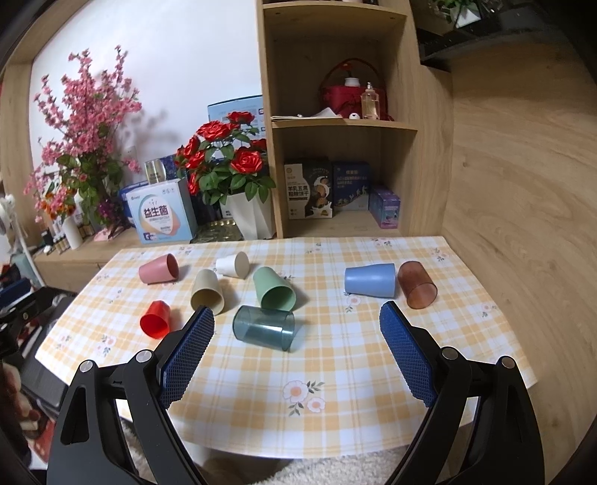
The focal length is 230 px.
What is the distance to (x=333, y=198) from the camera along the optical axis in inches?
36.15

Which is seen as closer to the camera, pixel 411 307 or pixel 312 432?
pixel 312 432

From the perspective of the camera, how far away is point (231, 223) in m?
0.929

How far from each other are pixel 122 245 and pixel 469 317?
1.299 m

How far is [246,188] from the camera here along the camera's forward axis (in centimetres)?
58.7

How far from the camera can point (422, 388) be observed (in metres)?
0.064

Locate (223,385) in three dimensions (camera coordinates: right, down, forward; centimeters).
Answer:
(-11.5, 22.1, 31.2)

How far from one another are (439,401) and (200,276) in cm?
49.6

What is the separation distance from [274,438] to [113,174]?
1.323 metres

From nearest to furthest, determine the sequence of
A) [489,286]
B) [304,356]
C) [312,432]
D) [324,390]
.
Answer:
[312,432]
[324,390]
[304,356]
[489,286]

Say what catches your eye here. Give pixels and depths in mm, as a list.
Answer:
- teal cup [264, 327]: 350 mm

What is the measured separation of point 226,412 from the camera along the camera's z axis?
0.886 feet

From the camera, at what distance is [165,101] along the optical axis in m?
0.798

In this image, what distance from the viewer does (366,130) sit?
0.835 meters

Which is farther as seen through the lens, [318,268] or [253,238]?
[253,238]

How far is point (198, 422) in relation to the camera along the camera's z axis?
0.250 m

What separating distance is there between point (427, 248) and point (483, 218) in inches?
8.23

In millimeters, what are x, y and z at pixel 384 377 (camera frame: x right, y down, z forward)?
(142, 205, 304)
